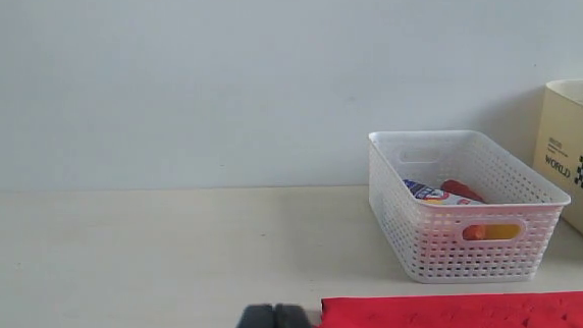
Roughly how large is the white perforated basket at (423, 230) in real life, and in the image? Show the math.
Physical span ≈ 20.5 cm
Edges: (371, 206), (564, 206)
Span in pixels = 564 − 371 = 193 px
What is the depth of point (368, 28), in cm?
58.7
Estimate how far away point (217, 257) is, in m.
0.528
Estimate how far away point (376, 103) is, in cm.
63.2
